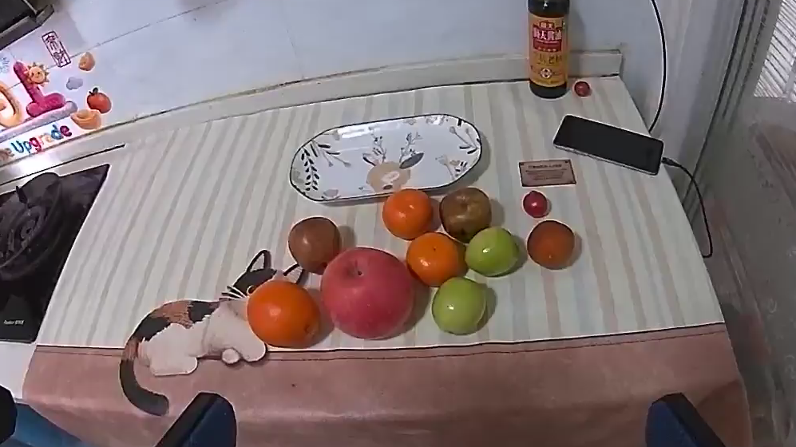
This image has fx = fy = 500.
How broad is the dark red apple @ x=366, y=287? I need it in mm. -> 98mm
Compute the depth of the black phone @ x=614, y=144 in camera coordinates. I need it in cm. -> 66cm
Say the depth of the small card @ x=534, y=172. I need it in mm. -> 657mm
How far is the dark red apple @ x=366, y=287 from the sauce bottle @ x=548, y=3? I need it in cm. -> 47cm
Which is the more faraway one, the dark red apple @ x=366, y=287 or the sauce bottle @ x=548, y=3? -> The sauce bottle
